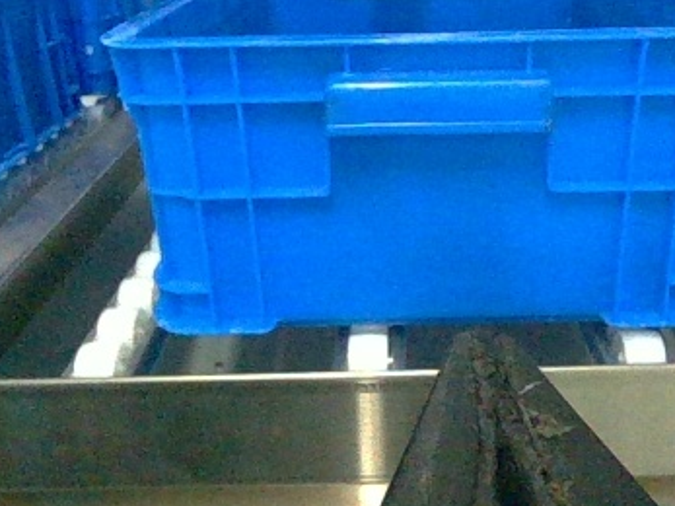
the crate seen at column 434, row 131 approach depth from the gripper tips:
25.1 centimeters.
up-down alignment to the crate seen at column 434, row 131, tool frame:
Down by 8.6 centimeters.
